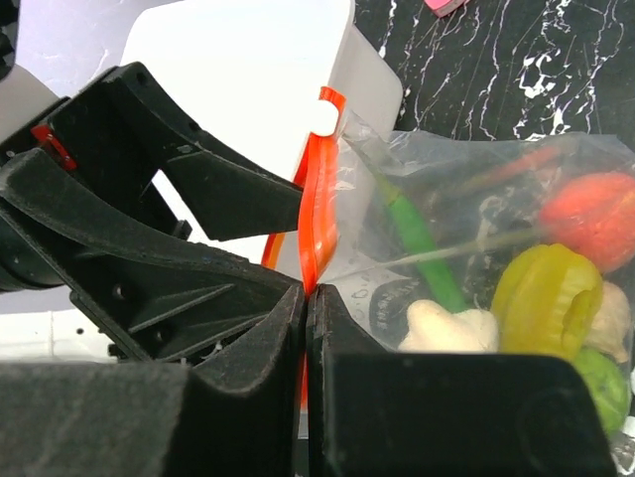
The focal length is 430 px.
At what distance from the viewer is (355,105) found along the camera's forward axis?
0.388m

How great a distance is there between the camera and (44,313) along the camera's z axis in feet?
1.487

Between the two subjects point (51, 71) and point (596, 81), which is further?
point (51, 71)

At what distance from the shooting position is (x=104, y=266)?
0.173 metres

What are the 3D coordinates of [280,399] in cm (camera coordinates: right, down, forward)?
(-0.7, 3.1, 8.2)

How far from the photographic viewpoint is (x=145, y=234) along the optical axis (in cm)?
16.5

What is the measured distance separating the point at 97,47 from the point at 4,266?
0.603 metres

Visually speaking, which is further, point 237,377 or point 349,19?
point 349,19

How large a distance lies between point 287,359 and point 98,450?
6.3 centimetres

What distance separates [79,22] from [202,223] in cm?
59.3

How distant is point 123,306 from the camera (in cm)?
17.9

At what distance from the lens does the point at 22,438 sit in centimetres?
3.2

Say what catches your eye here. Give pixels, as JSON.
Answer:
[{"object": "zipper", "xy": [317, 205]}]

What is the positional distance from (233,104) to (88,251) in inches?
20.78

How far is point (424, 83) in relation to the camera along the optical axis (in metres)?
0.450

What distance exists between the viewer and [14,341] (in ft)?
1.430

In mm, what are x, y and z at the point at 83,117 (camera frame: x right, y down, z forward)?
(-99, -51, 185)
